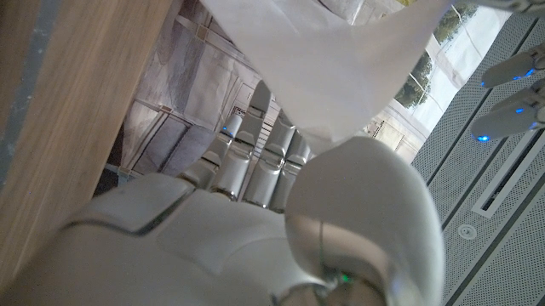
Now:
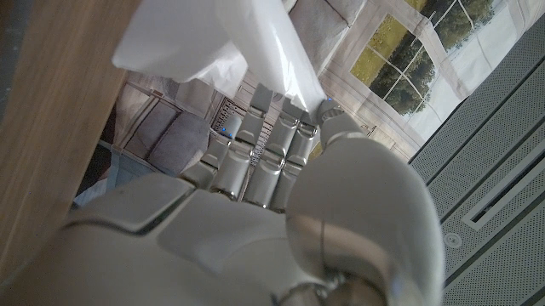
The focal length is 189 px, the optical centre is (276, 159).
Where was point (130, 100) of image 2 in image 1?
[139, 118]
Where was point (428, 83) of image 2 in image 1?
[427, 75]
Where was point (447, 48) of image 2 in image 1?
[440, 41]
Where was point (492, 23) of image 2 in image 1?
[477, 15]
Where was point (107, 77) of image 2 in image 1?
[118, 93]
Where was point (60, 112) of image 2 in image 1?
[75, 128]
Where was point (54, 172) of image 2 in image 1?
[62, 197]
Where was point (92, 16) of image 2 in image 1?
[111, 25]
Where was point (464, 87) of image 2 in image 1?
[459, 76]
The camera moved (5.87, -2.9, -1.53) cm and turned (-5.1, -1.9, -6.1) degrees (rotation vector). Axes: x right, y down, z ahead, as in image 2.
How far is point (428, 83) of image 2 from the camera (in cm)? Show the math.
Match in image 1: (427, 75)
Lens distortion: small, but non-square pixels can throw off triangulation
Estimated depth ≈ 56.0 cm
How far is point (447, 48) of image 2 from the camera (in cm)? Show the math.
Match in image 1: (440, 41)
Lens distortion: small, but non-square pixels can throw off triangulation
Estimated depth ≈ 52.8 cm
